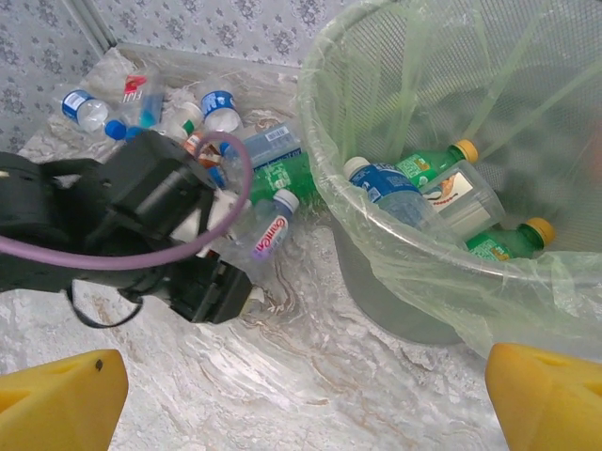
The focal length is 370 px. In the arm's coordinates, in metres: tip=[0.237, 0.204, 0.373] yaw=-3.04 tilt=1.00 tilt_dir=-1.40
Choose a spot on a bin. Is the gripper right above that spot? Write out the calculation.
Bin: pixel (402, 77)
Going straight down, the gripper lands at: (346, 430)
Offset right in the image ≈ 0.082 m
Offset up in the image ≈ 0.281 m
Image right, in the arm's axes = (cos(yaw), sin(yaw)) = (cos(-3.04), sin(-3.04)) = (-0.995, -0.101)
Image up, in the arm's axes = (-sin(yaw), cos(yaw)) = (0.101, -0.995)
Move = offset right · image right + offset up · image up = 0.082 · (-0.995, -0.101) + 0.281 · (0.101, -0.995) = (-0.053, -0.288) m
Goal = tip + move = (0.237, 0.204) + (-0.053, -0.288) = (0.184, -0.084) m
Length of the move = √((-0.053)² + (-0.288)²) = 0.293 m
Lined up (within 0.02 m)? 0.293 ≥ 0.02, so no
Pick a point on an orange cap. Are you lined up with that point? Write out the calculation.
Orange cap: pixel (544, 229)
Going straight down, the gripper lands at: (346, 430)
Offset right in the image ≈ 0.211 m
Offset up in the image ≈ 0.162 m
Image right, in the arm's axes = (cos(yaw), sin(yaw)) = (cos(-3.04), sin(-3.04)) = (-0.995, -0.101)
Image up, in the arm's axes = (-sin(yaw), cos(yaw)) = (0.101, -0.995)
Move = offset right · image right + offset up · image up = 0.211 · (-0.995, -0.101) + 0.162 · (0.101, -0.995) = (-0.194, -0.183) m
Goal = tip + move = (0.237, 0.204) + (-0.194, -0.183) = (0.043, 0.021) m
Length of the move = √((-0.194)² + (-0.183)²) = 0.267 m
Lined up (within 0.02 m)? 0.267 ≥ 0.02, so no
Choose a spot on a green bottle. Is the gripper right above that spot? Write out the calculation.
Green bottle: pixel (423, 164)
Going straight down, the gripper lands at: (346, 430)
Offset right in the image ≈ 0.106 m
Offset up in the image ≈ 0.242 m
Image right, in the arm's axes = (cos(yaw), sin(yaw)) = (cos(-3.04), sin(-3.04)) = (-0.995, -0.101)
Image up, in the arm's axes = (-sin(yaw), cos(yaw)) = (0.101, -0.995)
Move = offset right · image right + offset up · image up = 0.106 · (-0.995, -0.101) + 0.242 · (0.101, -0.995) = (-0.081, -0.251) m
Goal = tip + move = (0.237, 0.204) + (-0.081, -0.251) = (0.156, -0.047) m
Length of the move = √((-0.081)² + (-0.251)²) = 0.264 m
Lined up (within 0.02 m)? 0.264 ≥ 0.02, so no
